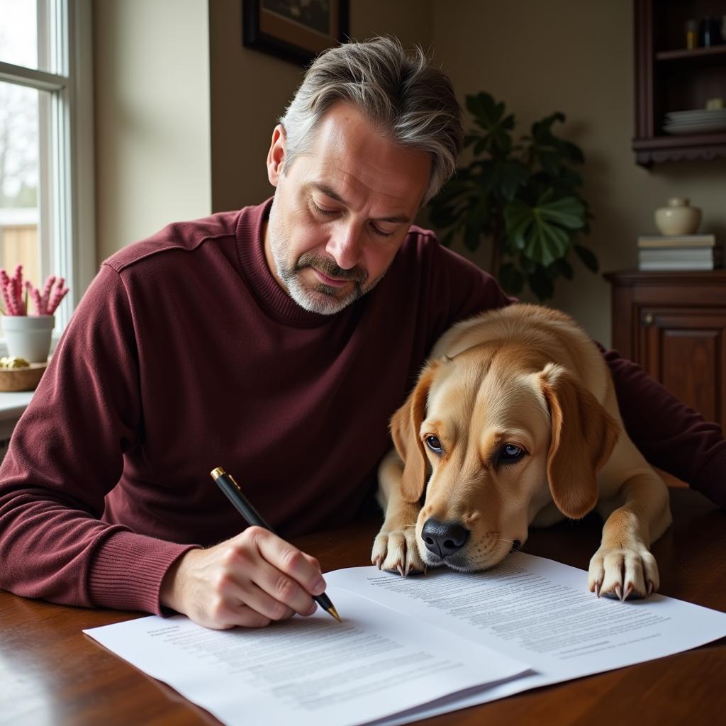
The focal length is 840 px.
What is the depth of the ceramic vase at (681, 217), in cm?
354.1
